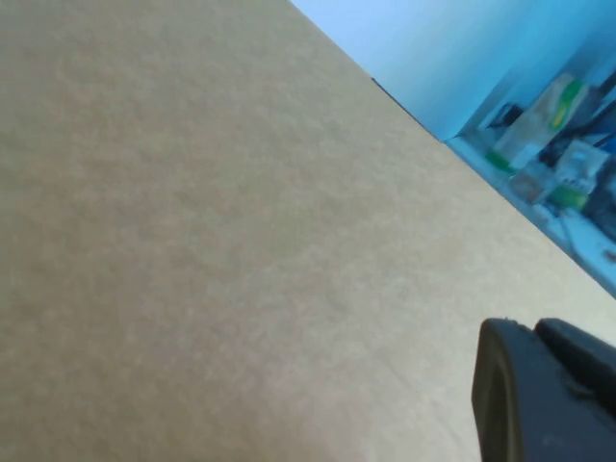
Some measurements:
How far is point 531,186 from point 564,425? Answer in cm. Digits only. 126.6
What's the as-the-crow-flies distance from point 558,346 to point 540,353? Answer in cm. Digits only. 0.6
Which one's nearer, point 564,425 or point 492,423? point 564,425
